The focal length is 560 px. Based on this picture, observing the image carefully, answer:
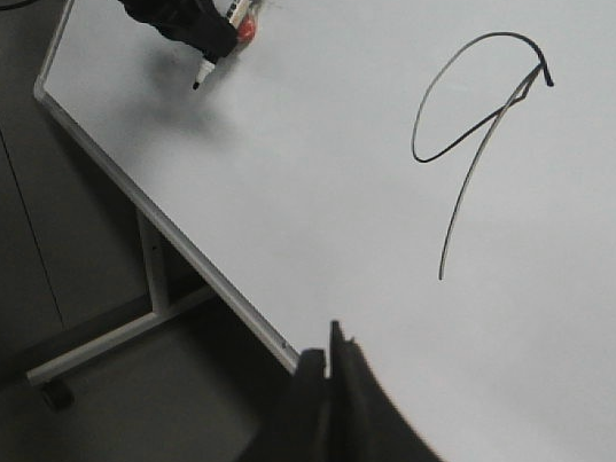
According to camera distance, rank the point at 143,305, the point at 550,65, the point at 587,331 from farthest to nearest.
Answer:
the point at 143,305 > the point at 550,65 > the point at 587,331

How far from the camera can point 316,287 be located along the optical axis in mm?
478

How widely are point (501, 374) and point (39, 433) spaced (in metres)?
1.075

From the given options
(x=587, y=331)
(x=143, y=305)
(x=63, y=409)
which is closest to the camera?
(x=587, y=331)

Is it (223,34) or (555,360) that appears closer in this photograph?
(555,360)

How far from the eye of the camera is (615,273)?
13.06 inches

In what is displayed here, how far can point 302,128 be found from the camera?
503 millimetres

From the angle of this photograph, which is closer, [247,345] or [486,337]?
[486,337]

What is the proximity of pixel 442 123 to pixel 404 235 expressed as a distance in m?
0.088

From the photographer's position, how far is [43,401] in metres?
1.213

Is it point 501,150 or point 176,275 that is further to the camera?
point 176,275

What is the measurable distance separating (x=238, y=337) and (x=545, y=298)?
108.9 cm

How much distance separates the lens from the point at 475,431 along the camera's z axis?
380 millimetres

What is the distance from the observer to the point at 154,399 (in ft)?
4.055

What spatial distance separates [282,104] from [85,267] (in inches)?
30.20

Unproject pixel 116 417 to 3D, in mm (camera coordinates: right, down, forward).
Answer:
(-399, 390, 1197)

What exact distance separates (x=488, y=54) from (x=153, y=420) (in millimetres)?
1058

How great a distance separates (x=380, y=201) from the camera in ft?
1.458

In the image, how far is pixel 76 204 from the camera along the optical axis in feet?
3.376

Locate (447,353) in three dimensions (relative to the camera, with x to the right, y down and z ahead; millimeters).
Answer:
(99, 87, 398)

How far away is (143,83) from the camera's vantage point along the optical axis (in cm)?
65.4

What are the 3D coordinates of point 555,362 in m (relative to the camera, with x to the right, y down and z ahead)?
(0.154, 0.082, 0.350)

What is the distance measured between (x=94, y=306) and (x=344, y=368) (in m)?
1.211
